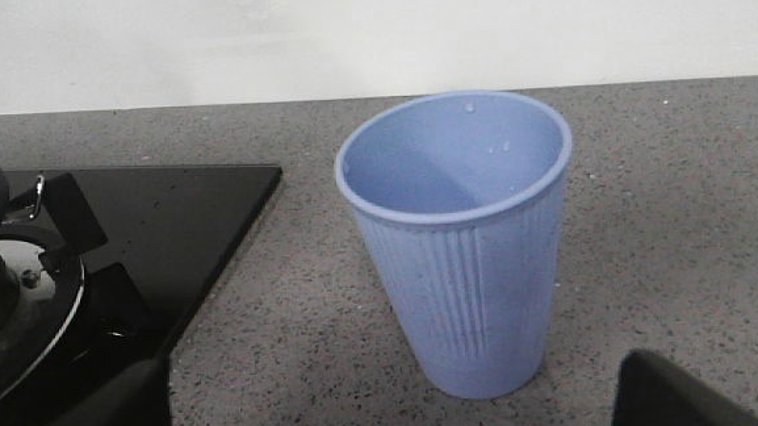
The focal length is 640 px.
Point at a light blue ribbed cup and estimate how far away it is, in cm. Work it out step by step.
Pixel: (451, 180)
Opposite edges: (425, 375), (461, 92)
Size in the image = √((461 − 425)² + (375 − 92)²) = 285 px
Real size ≈ 11.6 cm
Depth = focal length × real size / size in the image = 640 × 11.6 / 285 = 26.0 cm
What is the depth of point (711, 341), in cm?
27.1
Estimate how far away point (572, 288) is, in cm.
30.8
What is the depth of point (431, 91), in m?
0.487
